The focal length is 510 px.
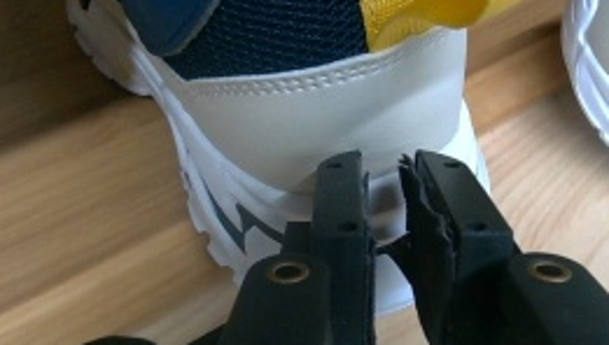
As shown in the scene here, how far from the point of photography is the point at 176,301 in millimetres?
150

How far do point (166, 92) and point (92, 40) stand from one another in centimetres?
6.4

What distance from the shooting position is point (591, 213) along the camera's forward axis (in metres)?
0.173

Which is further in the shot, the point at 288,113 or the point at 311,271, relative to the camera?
the point at 288,113

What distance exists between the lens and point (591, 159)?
18.5 centimetres

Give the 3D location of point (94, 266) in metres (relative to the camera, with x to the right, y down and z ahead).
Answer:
(-0.062, 0.029, 0.156)

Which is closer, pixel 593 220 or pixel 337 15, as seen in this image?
pixel 337 15

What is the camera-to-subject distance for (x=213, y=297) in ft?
0.497

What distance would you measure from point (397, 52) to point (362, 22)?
0.039ft

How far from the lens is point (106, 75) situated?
19.5 cm

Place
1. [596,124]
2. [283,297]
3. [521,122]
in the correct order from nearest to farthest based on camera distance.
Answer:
1. [283,297]
2. [596,124]
3. [521,122]

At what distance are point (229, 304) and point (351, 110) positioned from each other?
0.232 ft

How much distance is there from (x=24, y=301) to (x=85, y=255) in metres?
0.020

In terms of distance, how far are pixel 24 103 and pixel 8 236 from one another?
0.172 ft

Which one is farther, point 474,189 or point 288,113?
point 288,113

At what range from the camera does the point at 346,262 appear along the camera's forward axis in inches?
3.23

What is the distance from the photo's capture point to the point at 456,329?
8.3cm

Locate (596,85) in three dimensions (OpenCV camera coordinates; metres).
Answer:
(0.099, -0.030, 0.165)

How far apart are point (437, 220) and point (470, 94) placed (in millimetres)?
121

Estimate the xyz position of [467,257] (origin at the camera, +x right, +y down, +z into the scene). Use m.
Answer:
(0.027, 0.014, 0.079)

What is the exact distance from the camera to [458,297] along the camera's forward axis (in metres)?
0.082

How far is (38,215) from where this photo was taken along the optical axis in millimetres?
165

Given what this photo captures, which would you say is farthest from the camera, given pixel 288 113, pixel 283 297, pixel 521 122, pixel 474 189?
pixel 521 122
